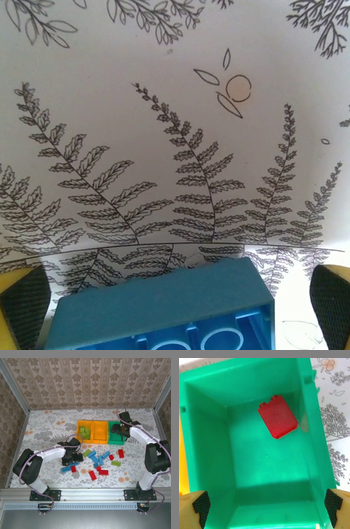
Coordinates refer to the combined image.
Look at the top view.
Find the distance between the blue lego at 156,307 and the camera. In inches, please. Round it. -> 3
